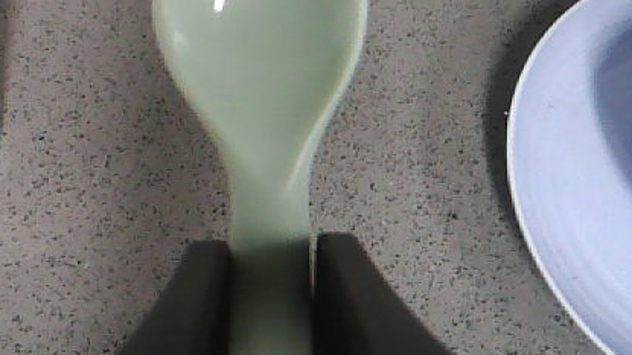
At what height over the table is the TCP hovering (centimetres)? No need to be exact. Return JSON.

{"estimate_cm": 25}

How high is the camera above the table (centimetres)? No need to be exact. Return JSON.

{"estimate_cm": 37}

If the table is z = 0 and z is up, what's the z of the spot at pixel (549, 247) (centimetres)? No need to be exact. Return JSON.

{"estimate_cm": 2}

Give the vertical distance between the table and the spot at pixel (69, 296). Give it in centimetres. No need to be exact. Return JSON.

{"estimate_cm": 0}

